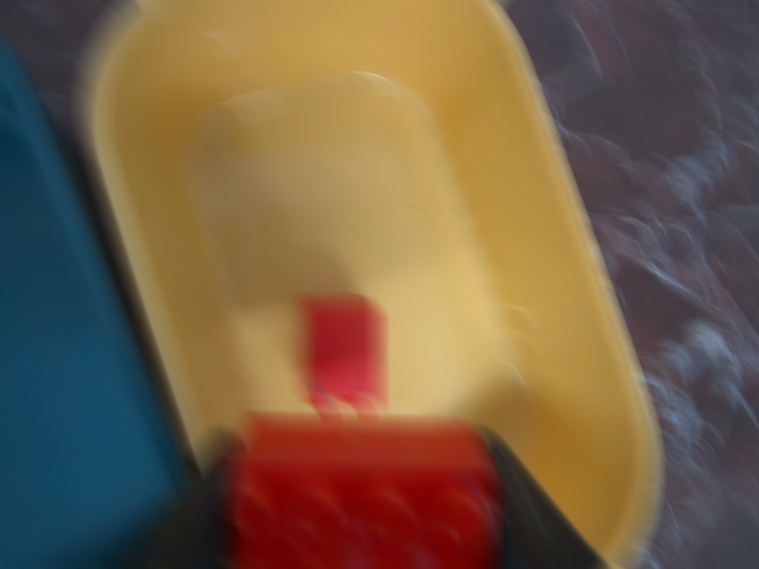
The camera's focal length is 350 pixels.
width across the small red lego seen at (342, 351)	0.03 m
